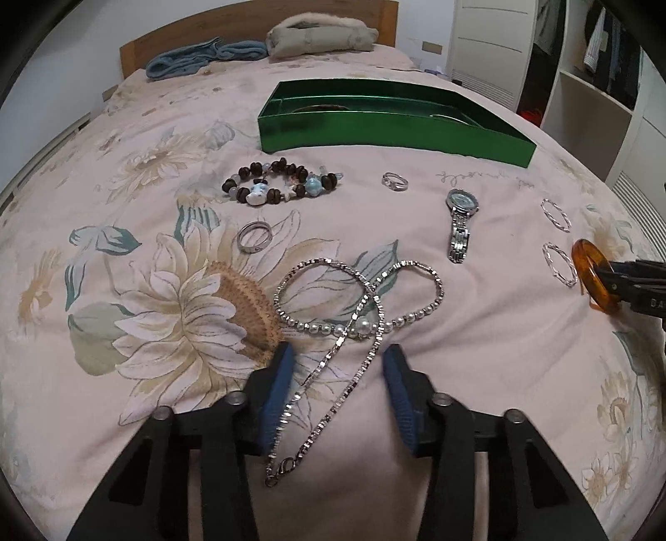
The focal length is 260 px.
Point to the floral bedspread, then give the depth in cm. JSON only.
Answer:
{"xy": [125, 291], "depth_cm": 10.3}

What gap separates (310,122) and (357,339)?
0.590 ft

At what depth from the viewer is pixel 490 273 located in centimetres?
12.5

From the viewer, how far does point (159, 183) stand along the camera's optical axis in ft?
0.542

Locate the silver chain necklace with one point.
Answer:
[380, 319]

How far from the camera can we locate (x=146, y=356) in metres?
0.084

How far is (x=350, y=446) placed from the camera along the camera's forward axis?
0.075m

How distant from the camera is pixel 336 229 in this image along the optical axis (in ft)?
0.449

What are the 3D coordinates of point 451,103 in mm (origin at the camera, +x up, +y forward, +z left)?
(317, 336, -198)

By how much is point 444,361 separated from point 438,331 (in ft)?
0.045

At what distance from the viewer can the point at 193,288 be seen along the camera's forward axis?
10.7cm

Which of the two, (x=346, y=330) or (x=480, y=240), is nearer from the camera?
(x=346, y=330)

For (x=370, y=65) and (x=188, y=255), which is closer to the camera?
(x=188, y=255)

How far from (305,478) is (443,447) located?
0.048m

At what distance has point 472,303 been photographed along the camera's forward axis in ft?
0.368

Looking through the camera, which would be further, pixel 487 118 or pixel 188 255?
pixel 487 118

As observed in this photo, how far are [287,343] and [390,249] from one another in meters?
0.070

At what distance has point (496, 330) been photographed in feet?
0.341

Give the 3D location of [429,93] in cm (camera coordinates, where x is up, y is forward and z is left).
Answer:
(32.2, 32.7, -15.3)
